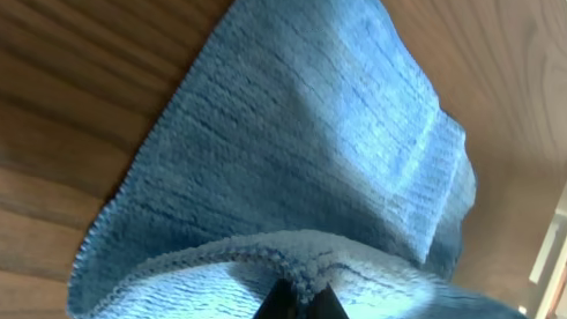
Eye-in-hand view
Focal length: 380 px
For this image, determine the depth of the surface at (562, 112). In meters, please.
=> Estimated at 0.525 meters.
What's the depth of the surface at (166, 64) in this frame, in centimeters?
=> Its depth is about 13.0 centimeters.
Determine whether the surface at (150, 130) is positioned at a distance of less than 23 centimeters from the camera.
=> yes
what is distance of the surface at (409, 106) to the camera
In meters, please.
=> Somewhere near 0.231 meters.
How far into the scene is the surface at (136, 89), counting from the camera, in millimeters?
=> 125 millimeters or so.
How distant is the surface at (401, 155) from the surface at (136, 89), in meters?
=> 0.168 meters
